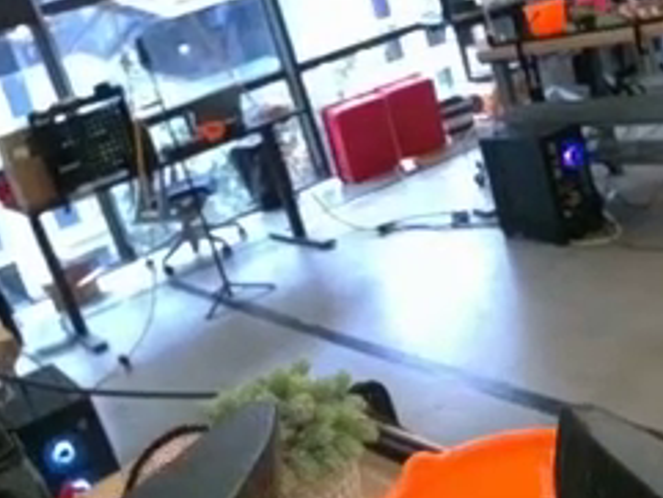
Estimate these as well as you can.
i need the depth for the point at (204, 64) 5.26 metres
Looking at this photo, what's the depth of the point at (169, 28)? 5.15 metres
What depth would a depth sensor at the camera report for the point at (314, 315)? 4.03 metres
